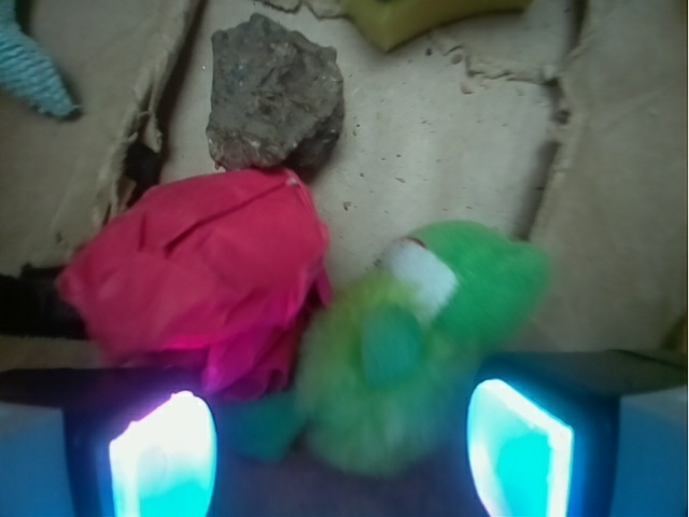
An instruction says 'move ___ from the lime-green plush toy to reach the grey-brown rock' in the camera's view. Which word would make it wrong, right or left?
right
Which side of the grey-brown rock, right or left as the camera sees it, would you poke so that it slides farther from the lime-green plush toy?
right
